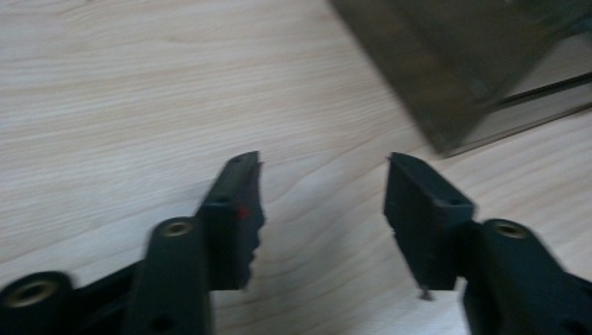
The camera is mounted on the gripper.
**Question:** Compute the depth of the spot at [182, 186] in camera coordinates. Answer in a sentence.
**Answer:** It's 12.5 cm away.

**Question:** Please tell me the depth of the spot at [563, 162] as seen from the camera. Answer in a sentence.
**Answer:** It's about 15.3 cm away.

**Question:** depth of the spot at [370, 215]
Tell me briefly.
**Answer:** Roughly 12.8 cm.

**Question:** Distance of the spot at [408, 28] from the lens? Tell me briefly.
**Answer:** Somewhere near 13.9 cm.

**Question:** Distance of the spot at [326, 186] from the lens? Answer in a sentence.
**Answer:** It's roughly 13.2 cm from the lens.

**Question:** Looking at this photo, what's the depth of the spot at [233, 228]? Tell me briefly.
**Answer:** Somewhere near 7.3 cm.

